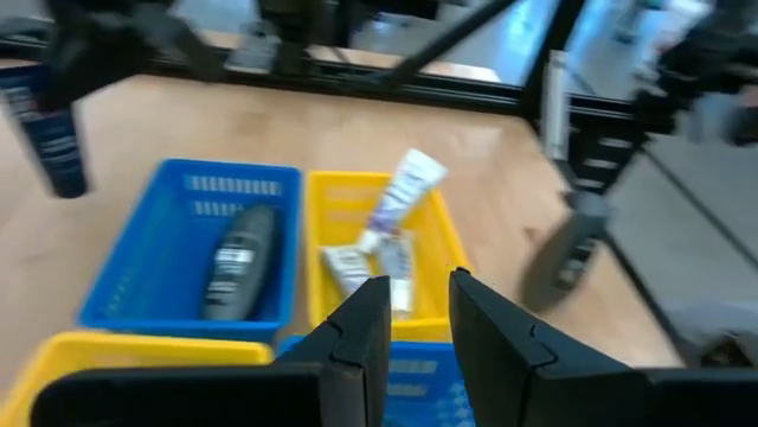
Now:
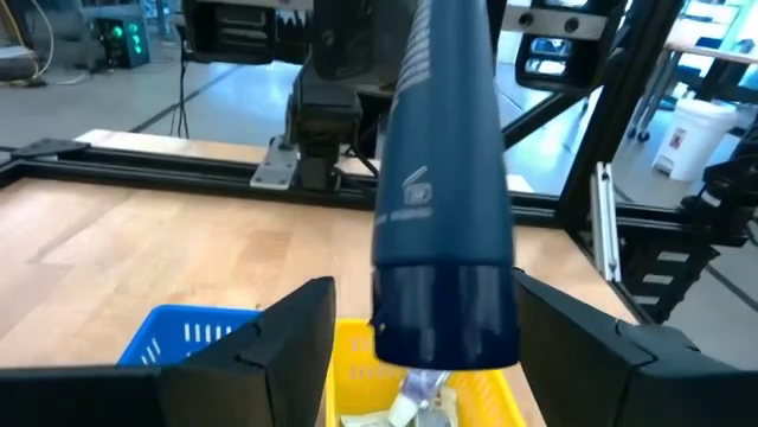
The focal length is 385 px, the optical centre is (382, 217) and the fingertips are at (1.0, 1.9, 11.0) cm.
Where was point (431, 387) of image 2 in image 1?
[389, 221]
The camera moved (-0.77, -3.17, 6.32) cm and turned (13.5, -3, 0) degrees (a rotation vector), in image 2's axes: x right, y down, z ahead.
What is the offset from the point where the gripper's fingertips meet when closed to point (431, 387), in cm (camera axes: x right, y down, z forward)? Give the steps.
Same point in image 1: (389, 221)
Lens distortion: small
Corrected for the turn = (389, 221) rotated by (-13.5, 3, 0) degrees = (410, 314)
Disparity in y = 314 − 387 = -73 px
Pixels from centre = 314 − 217 = 97 px
Depth = (focal length × move down − pixels from centre × move ahead) ÷ disparity = (385 × (-3.17) − 97 × 6.32) ÷ (-73) = (-1220.45 − 613.04) ÷ (-73) = -1833.49 ÷ (-73) = 25.1 cm
Right of the camera = (x − centre x) × depth ÷ focal length = (431 − 382) × 25.1 ÷ 385 = 3.2 cm
Down from the camera = (y − centre y) × depth ÷ focal length = (387 − 217) × 25.1 ÷ 385 = 11.1 cm
From the fingertips = (right, down, depth) − fingertips = (3.2, 11.1, 25.1) − (1.0, 1.9, 11.0) = (2.2, 9.2, 14.1) cm
Between the fingers? no
